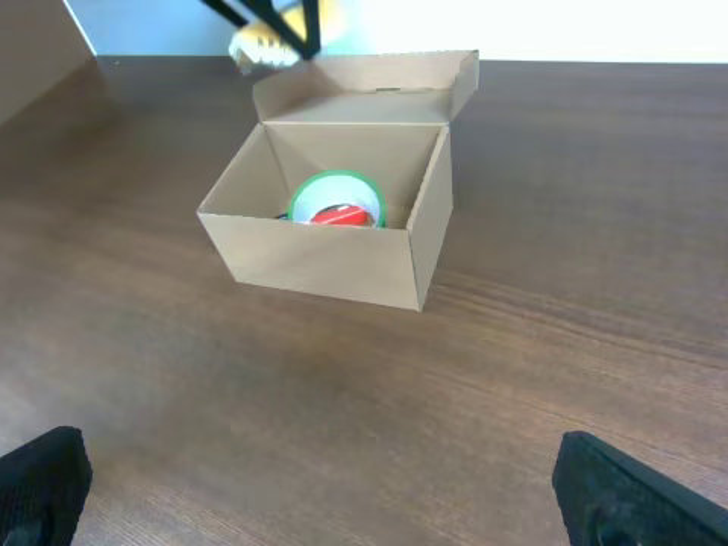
Is it the spot at pixel column 489, row 475 or the spot at pixel column 109, row 126 that's farther from the camera? Reply in plain English.
Given the spot at pixel column 489, row 475 and the spot at pixel column 109, row 126, the farther one from the lens is the spot at pixel column 109, row 126.

the depth at the spot at pixel column 187, row 408? Reply in plain English.
The camera is separated from the spot at pixel column 187, row 408 by 40.9 cm.

Let me know the depth of the spot at pixel column 649, row 288. Reply in plain English.
The distance between the lens and the spot at pixel column 649, row 288 is 41.2 cm.

What's the straight distance from the spot at pixel column 489, row 475 over to the spot at pixel column 549, row 342? Reply in plain English.
The direct distance between the spot at pixel column 489, row 475 and the spot at pixel column 549, row 342 works out to 11.7 cm.

What's the camera's distance to the spot at pixel column 549, row 342? Reply in plain English.
By my estimate, the spot at pixel column 549, row 342 is 39.6 cm from the camera.

Please give distance of the spot at pixel column 296, row 382 from the spot at pixel column 649, row 288. Reply in plain English.
In the real scene, the spot at pixel column 296, row 382 and the spot at pixel column 649, row 288 are separated by 29.6 cm, point to point.

how far apart the spot at pixel column 255, row 65 and the spot at pixel column 109, row 126
Reply in plain English.
Taking depth into account, the spot at pixel column 255, row 65 and the spot at pixel column 109, row 126 are 50.9 cm apart.

How far does the spot at pixel column 296, row 382 lie from the point of view of this shot? Reply in plain English.
The spot at pixel column 296, row 382 lies at roughly 40.9 cm from the camera.

